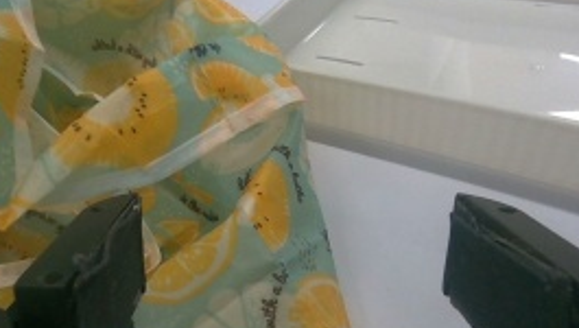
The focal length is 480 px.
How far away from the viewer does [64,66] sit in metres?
0.220

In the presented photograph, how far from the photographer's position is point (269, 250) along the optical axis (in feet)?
0.571

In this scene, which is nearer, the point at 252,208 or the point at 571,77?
the point at 252,208

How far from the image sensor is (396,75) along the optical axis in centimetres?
31.8

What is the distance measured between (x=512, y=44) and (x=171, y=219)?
260mm

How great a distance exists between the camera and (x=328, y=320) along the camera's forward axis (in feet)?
0.564

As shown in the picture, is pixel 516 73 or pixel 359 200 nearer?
pixel 359 200

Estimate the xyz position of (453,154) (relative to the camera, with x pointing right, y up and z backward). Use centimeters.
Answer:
(8.4, 0.5, -25.1)

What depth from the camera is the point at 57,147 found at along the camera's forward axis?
0.159m

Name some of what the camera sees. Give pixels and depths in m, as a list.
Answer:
- white tray [558,79]: 0.299 m

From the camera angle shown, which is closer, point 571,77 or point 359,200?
point 359,200

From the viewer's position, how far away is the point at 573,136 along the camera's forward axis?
21.3 centimetres

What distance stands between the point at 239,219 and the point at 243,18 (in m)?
0.106

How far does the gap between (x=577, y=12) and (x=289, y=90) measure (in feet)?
0.856

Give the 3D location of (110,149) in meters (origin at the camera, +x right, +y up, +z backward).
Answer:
(-0.064, 0.005, -0.166)

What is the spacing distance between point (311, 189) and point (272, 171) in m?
0.024

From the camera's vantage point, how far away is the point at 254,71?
0.676 feet

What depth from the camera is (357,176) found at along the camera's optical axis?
0.254 meters
